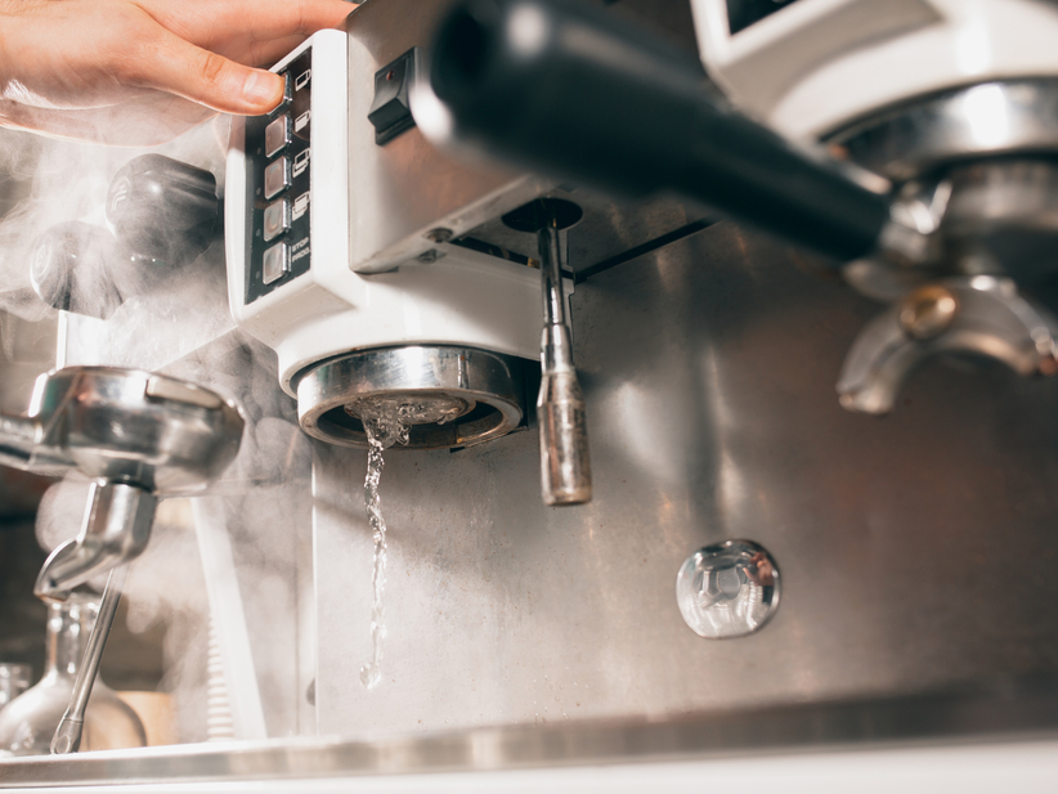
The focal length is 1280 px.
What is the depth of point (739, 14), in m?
0.35
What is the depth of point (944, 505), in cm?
39.8
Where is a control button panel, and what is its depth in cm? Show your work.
Location: (281, 187)
Opposite edges: (270, 292), (301, 53)
Apparent span = sqrt((301 - 270)**2 + (292 - 53)**2) = 241 px
Actual span ~ 9.5 cm
Distance = focal length * actual span / apparent span = 1280 * 9.5 / 241 = 50.5 cm
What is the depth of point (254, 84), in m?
0.51
